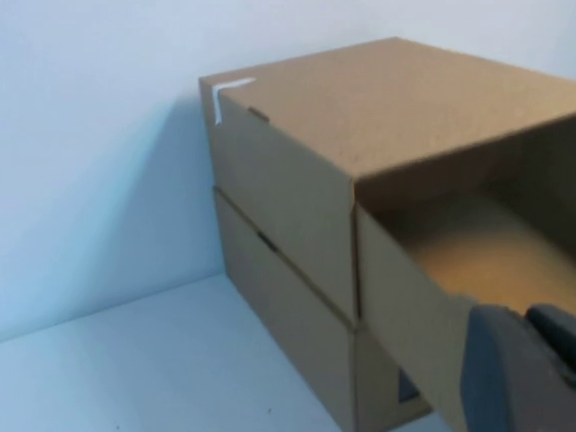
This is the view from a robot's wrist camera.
the surface at 39,142 depth from viewpoint:
438 millimetres
viewer distance to the surface at 251,89:
416 millimetres
the surface at 392,427 or the surface at 97,192 farther away:
the surface at 97,192
the surface at 64,152 z distance from camera:
449 millimetres
distance the surface at 251,89 to the surface at 97,192:
152 millimetres
sensor-to-surface at 485,65 distance:
420 millimetres
the surface at 46,151 depth from viewpoint:
443 millimetres
